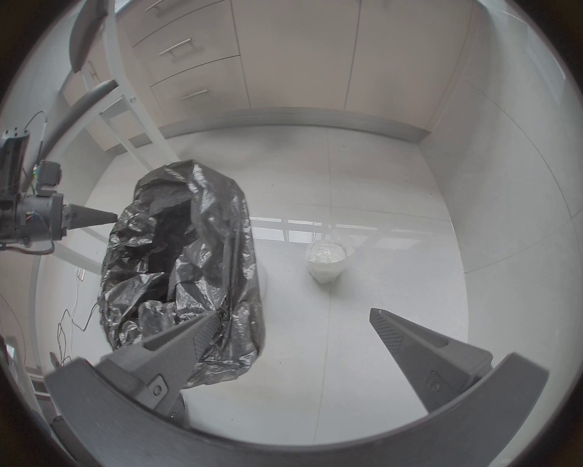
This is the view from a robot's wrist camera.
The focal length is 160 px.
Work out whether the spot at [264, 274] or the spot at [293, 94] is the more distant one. the spot at [293, 94]
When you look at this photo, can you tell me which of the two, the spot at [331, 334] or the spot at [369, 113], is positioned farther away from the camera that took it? the spot at [369, 113]
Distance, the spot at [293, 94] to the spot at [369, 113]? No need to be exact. 308 mm
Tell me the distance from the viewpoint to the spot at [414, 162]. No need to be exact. 541 mm
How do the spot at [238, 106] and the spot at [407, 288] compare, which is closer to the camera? the spot at [407, 288]
